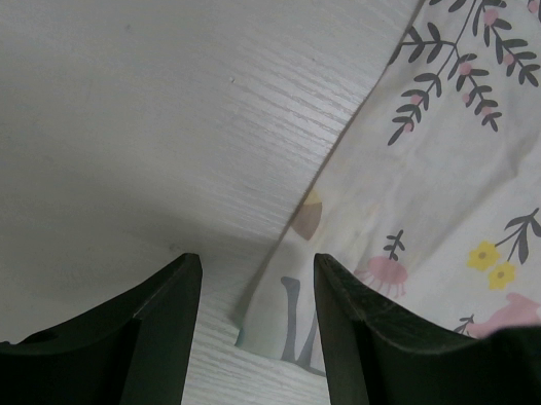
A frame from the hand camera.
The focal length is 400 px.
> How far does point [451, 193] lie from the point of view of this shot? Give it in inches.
6.7 in
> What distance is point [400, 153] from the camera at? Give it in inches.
6.4 in
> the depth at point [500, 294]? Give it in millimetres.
186 mm
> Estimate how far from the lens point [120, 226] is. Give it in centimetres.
14.2 cm
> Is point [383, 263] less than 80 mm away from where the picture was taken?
no
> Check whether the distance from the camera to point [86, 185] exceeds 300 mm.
no
